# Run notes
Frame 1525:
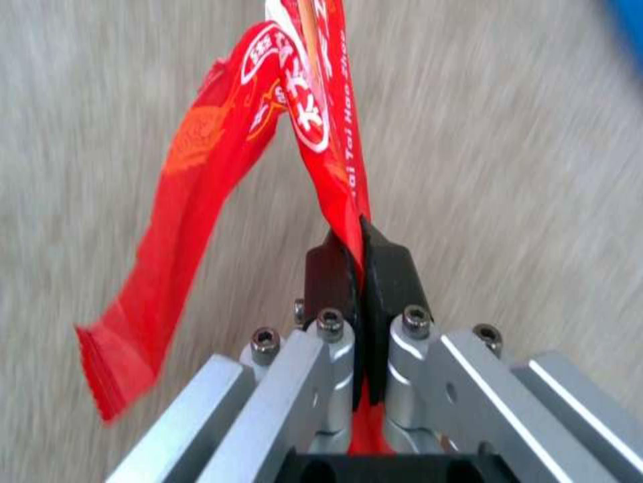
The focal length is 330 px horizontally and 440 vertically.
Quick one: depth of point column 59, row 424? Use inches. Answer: around 6.9 inches
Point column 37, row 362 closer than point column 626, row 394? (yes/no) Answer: yes
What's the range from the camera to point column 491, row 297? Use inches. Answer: around 8.8 inches
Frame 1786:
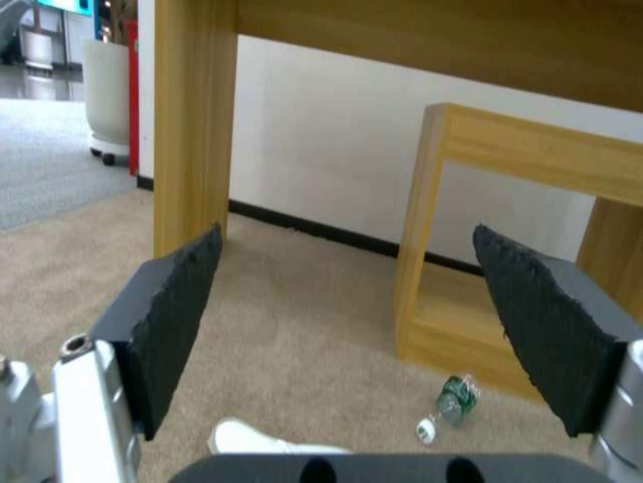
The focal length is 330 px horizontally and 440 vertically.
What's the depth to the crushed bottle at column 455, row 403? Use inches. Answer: around 26.7 inches
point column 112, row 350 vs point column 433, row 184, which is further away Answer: point column 433, row 184
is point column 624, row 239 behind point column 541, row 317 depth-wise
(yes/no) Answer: yes
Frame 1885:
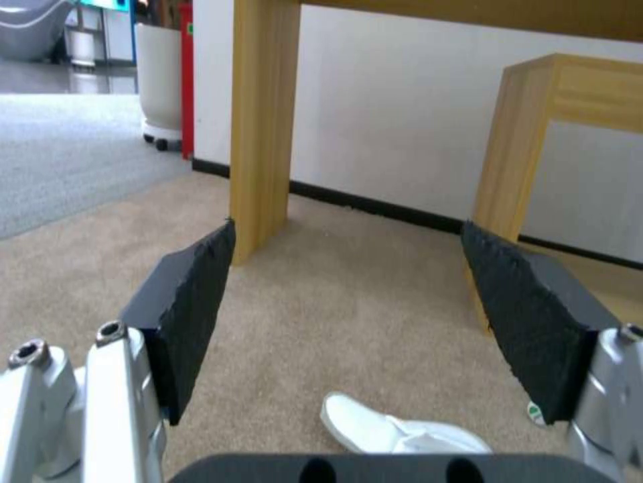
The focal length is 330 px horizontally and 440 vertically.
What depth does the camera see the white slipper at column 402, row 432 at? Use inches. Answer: around 20.4 inches
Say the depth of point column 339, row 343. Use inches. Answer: around 28.3 inches
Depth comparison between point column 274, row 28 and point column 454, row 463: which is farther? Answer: point column 274, row 28
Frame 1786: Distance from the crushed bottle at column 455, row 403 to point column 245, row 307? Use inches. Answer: around 22.4 inches
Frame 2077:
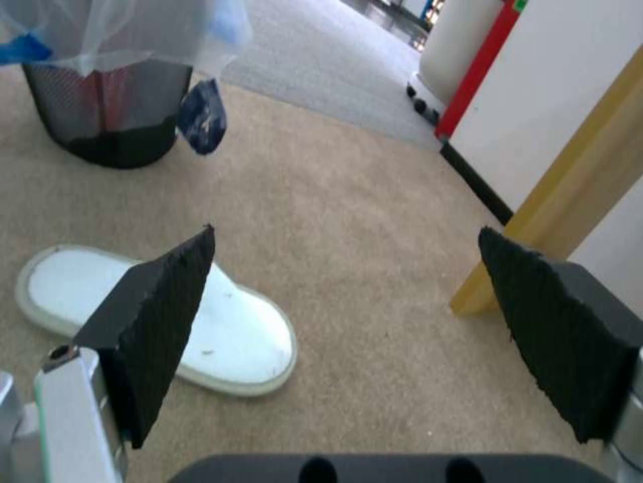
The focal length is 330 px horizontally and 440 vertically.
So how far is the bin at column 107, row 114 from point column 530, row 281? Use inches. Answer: around 19.2 inches
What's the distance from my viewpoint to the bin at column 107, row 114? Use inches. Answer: around 16.6 inches
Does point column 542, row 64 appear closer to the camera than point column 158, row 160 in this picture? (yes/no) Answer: no
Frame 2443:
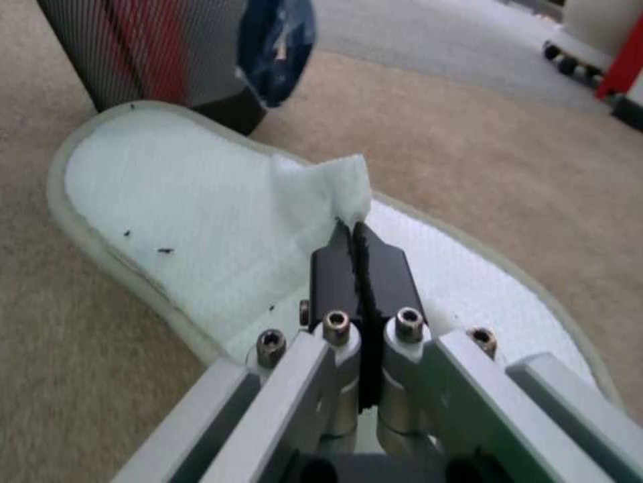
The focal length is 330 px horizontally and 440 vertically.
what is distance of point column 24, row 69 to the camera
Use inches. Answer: around 13.6 inches
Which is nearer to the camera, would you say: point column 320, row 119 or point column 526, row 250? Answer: point column 526, row 250
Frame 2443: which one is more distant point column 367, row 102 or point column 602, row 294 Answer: point column 367, row 102
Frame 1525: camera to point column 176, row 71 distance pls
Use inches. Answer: around 9.8 inches
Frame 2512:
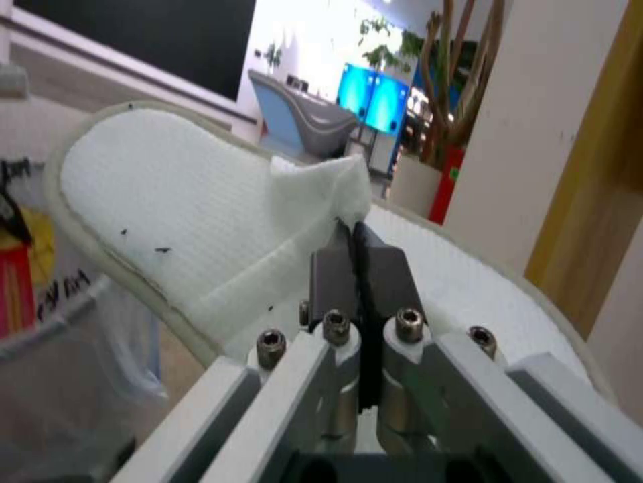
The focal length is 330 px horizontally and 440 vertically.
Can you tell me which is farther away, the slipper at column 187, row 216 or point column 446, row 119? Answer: point column 446, row 119
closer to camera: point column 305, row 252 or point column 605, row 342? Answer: point column 305, row 252
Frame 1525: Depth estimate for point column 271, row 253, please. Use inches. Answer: around 8.5 inches
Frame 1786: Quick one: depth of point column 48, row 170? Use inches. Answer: around 62.3 inches
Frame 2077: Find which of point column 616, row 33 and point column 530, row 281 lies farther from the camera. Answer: point column 616, row 33
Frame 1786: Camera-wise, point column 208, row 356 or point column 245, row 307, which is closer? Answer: point column 208, row 356
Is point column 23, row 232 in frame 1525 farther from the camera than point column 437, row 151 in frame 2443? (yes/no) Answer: no
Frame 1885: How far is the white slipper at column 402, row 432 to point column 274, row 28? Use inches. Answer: around 33.1 inches
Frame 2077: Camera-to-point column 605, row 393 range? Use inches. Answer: around 2.9 inches
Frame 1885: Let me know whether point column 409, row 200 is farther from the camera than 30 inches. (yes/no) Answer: yes
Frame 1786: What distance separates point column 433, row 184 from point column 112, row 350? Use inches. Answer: around 29.5 inches
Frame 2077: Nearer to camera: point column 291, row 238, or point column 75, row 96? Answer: point column 75, row 96
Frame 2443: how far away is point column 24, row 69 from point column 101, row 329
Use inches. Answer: around 11.4 inches
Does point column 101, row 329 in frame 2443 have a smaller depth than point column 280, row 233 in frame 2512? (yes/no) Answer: no
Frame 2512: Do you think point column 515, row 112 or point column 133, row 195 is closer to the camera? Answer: point column 133, row 195
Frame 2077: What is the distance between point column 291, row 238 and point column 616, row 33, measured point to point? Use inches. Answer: around 45.0 inches
